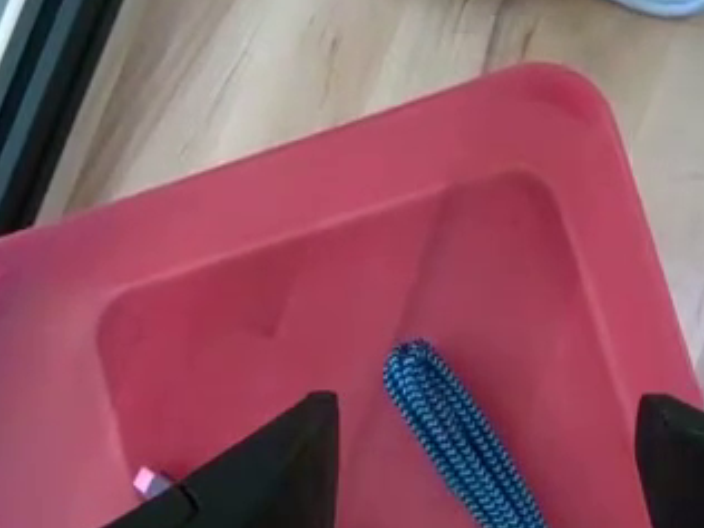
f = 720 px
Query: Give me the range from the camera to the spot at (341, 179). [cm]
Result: The spot at (341, 179) sits about 22.0 cm away.
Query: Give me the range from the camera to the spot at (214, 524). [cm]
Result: The spot at (214, 524) sits about 6.6 cm away.
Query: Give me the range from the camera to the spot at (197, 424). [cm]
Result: The spot at (197, 424) sits about 24.9 cm away.
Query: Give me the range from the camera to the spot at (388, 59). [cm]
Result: The spot at (388, 59) sits about 24.8 cm away.
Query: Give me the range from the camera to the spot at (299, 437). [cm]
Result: The spot at (299, 437) sits about 8.7 cm away.
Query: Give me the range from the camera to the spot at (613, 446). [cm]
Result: The spot at (613, 446) sits about 22.2 cm away.
